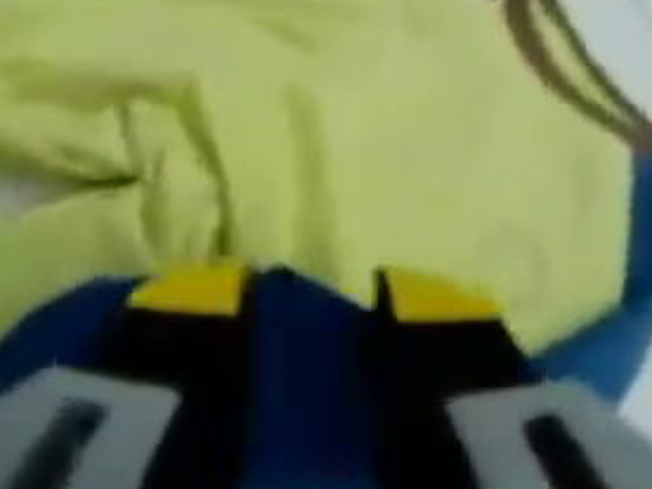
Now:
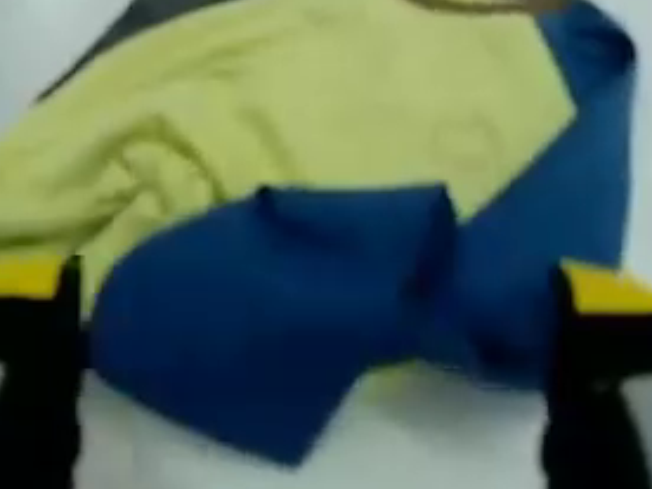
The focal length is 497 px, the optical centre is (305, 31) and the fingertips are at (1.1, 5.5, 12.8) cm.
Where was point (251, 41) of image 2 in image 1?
[329, 2]
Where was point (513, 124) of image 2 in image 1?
[564, 274]
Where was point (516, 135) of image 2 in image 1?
[562, 291]
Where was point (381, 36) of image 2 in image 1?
[476, 81]
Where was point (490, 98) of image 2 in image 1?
[554, 229]
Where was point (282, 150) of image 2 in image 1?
[313, 156]
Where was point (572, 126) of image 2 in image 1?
[616, 320]
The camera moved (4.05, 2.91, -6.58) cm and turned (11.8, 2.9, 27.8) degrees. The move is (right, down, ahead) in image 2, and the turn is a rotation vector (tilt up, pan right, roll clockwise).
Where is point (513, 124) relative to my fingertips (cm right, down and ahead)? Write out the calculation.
In image 1: (564, 274)
Lens distortion: too large to triangulate
Depth ≈ 22.2 cm
Right of the camera ≈ 10.0 cm
Down from the camera ≈ 4.4 cm
From the fingertips = (right, down, depth) − fingertips = (10.0, 4.4, 22.2) − (1.1, 5.5, 12.8) = (8.9, -1.1, 9.4) cm
Would the fingertips close on that exact spot? no
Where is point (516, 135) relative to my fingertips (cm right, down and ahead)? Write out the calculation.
In image 1: (562, 291)
Lens distortion: too large to triangulate
Depth ≈ 21.6 cm
Right of the camera ≈ 9.9 cm
Down from the camera ≈ 4.9 cm
From the fingertips = (right, down, depth) − fingertips = (9.9, 4.9, 21.6) − (1.1, 5.5, 12.8) = (8.8, -0.6, 8.8) cm
Would the fingertips close on that exact spot? no
